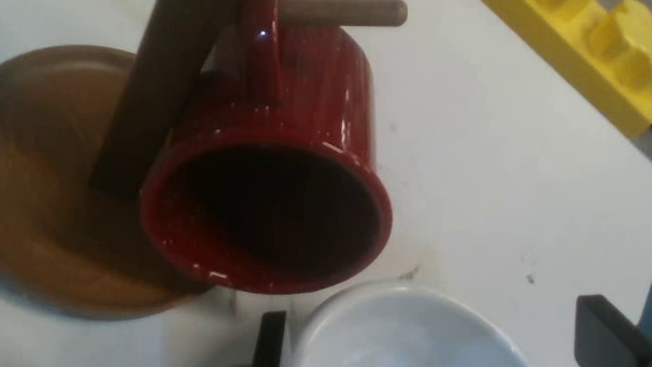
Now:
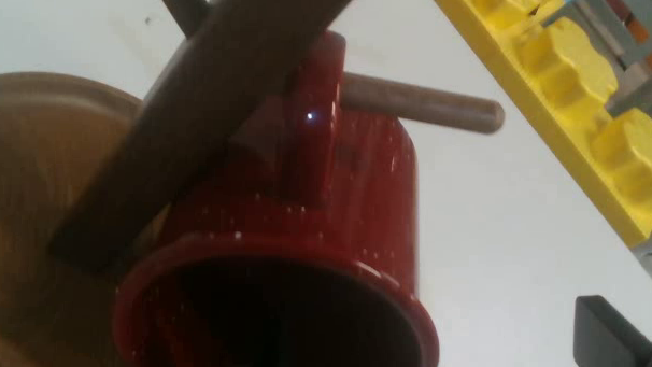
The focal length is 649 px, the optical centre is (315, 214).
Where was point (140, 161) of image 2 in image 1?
[142, 96]
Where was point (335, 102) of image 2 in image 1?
[274, 21]
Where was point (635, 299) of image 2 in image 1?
[624, 173]
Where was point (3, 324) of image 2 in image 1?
[65, 242]
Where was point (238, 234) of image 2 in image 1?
[218, 130]
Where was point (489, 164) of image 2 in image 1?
[469, 70]
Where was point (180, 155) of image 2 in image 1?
[170, 85]
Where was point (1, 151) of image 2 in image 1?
[38, 112]
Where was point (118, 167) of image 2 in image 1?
[127, 103]
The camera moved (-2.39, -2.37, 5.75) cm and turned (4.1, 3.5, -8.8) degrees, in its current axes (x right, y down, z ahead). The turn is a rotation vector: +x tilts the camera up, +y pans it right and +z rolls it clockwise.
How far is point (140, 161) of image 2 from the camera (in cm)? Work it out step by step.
In image 1: (142, 96)
Lens distortion: small
With the camera's turn undone = (142, 96) rotated by (-4.1, -3.5, 8.8) degrees = (118, 114)
Disparity in y = 114 − 161 = -47 px
Pixels from centre = 114 − 214 = -100 px
Depth = (focal length × move down − pixels from centre × move ahead) / disparity = (649 × (-2.37) − (-100) × 5.75) / (-47) = (-1538.13 − (-575)) / (-47) = -963.13 / (-47) = 20.5 cm
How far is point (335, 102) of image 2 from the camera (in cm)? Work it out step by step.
In image 1: (274, 21)
Lens distortion: small
With the camera's turn undone = (274, 21) rotated by (-4.1, -3.5, 8.8) degrees = (261, 63)
Disparity in x = 261 − 335 = -74 px
Pixels from centre = 261 − 315 = -54 px
Depth = (focal length × move right − pixels from centre × move ahead) / disparity = (649 × (-2.39) − (-54) × 5.75) / (-74) = (-1551.11 − (-310.5)) / (-74) = -1240.61 / (-74) = 16.8 cm
